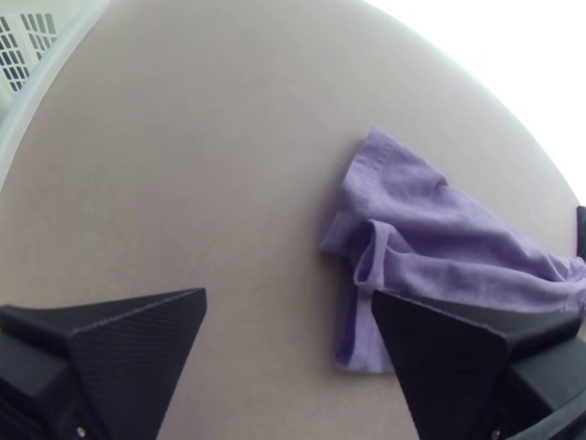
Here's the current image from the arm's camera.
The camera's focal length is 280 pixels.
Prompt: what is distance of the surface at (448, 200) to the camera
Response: 19.3 cm.

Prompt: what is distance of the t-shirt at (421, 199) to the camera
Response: 19.1 cm.

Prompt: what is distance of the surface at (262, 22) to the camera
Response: 20.1 cm.

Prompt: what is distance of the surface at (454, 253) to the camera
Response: 19.0 cm.

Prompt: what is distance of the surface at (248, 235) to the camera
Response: 16.9 cm.

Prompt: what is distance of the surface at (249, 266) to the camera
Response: 16.7 cm.

